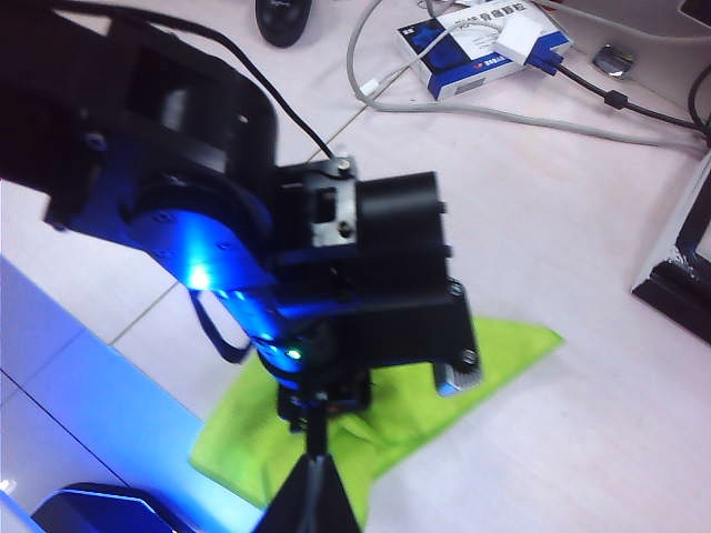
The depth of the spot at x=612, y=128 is 0.573 m.
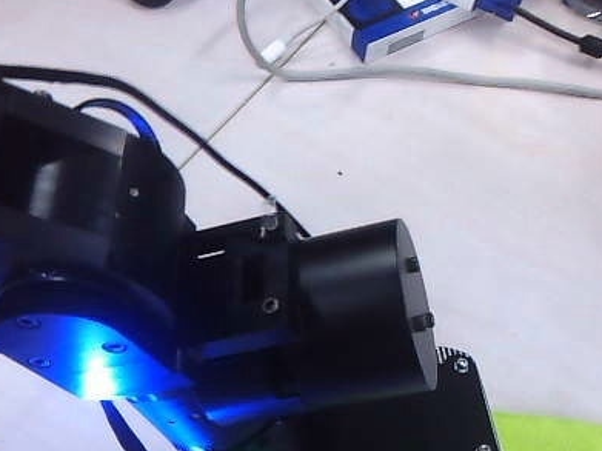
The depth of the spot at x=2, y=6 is 0.615 m.
